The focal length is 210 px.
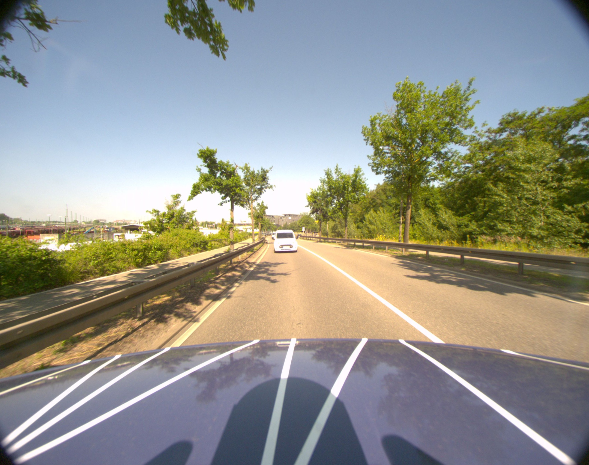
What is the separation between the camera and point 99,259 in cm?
763

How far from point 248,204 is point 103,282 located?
1781 centimetres

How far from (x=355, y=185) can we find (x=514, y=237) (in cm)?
1269

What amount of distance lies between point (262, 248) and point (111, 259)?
13.3 meters

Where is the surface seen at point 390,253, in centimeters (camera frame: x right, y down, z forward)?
(660, 144, 1445)

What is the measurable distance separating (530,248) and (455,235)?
182 inches

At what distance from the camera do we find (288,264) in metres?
10.9

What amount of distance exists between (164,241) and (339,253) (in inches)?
460

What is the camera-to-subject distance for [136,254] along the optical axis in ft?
28.4

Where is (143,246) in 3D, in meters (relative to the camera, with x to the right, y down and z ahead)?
(-6.71, 0.61, 9.34)

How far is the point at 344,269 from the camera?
9147 millimetres

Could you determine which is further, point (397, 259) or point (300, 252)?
point (300, 252)

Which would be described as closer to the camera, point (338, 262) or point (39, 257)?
point (39, 257)

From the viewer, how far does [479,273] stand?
7176mm

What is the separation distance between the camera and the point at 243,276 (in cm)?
803

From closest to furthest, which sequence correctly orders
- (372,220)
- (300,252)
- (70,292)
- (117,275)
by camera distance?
(70,292) → (117,275) → (300,252) → (372,220)

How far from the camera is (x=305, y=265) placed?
10.8 meters

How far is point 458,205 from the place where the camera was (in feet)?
88.5

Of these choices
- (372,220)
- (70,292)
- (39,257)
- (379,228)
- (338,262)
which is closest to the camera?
(39,257)

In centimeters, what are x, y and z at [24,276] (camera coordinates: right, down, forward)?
(-622, 102, 481)

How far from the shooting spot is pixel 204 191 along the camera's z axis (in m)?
11.3

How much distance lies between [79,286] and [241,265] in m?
5.23

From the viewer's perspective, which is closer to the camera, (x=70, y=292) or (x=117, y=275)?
(x=70, y=292)
